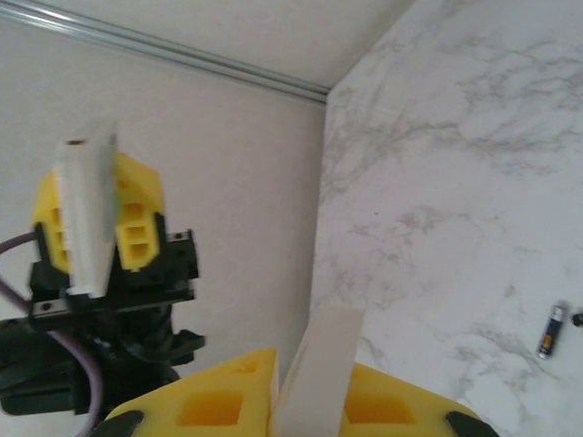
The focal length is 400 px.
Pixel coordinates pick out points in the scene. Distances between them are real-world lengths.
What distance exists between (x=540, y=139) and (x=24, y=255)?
2.428 ft

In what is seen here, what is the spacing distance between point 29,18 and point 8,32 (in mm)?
48

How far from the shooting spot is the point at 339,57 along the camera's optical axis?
30.67 inches

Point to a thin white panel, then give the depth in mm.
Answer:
(320, 371), 70 mm

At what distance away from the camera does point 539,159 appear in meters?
0.343

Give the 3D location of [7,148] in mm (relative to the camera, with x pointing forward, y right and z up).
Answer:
(691, -499, 124)

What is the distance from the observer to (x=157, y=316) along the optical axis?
0.266m

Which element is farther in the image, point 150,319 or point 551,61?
point 551,61

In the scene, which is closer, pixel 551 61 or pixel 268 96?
pixel 551 61

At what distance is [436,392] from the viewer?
0.414 metres

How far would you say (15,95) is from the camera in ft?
2.324

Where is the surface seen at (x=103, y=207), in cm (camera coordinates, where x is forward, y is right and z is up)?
(13.5, -6.5, 0.4)

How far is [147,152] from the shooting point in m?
0.773

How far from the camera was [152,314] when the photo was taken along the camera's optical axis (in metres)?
0.261

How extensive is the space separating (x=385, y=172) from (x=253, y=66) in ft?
1.401

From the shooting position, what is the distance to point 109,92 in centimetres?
76.6

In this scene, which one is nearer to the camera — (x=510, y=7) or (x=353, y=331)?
(x=353, y=331)

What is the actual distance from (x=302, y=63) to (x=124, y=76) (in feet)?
1.173
